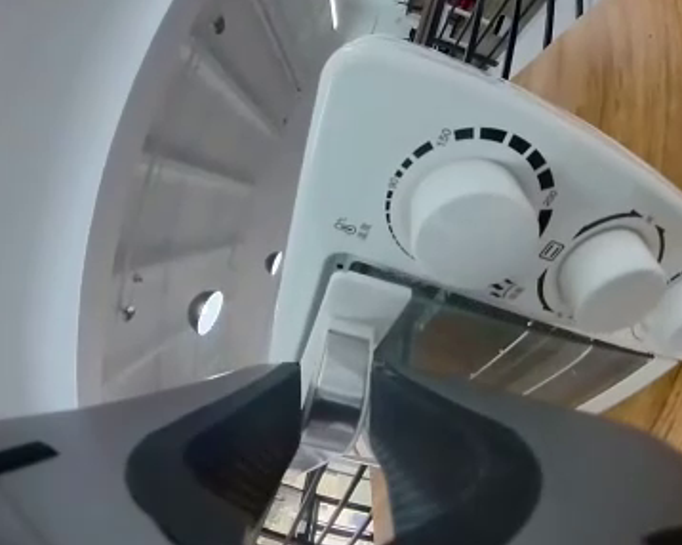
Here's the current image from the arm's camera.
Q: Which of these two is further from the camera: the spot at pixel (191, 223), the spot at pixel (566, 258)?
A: The spot at pixel (191, 223) lies farther out.
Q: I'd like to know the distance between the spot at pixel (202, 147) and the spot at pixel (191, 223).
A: About 45.7 in apart.
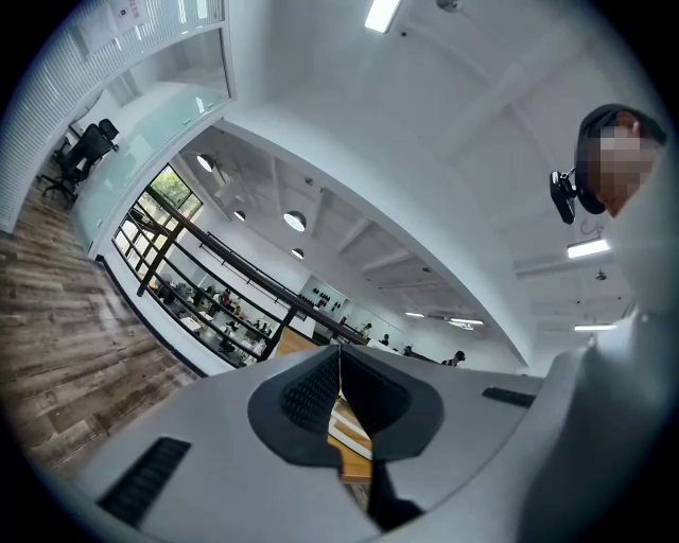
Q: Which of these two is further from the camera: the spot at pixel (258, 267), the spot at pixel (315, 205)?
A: The spot at pixel (258, 267) lies farther out.
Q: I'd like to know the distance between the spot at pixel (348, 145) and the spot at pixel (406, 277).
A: About 171.2 in apart.
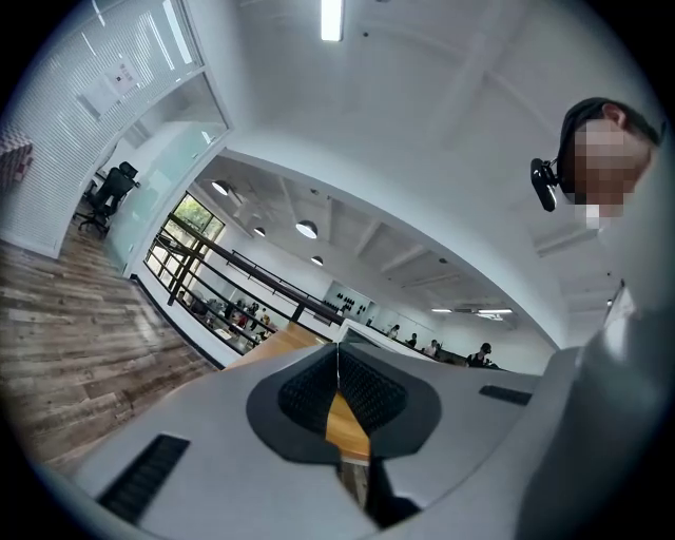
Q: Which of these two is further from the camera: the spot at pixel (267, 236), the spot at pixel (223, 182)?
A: The spot at pixel (267, 236) lies farther out.
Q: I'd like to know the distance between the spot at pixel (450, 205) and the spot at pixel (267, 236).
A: About 224.2 in apart.
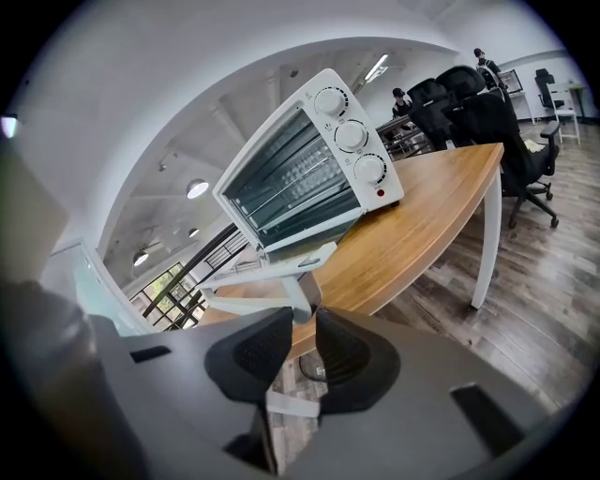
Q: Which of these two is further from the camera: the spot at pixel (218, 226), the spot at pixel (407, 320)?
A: The spot at pixel (218, 226) lies farther out.
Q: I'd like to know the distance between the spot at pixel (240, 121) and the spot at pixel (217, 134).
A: About 28.1 in apart.
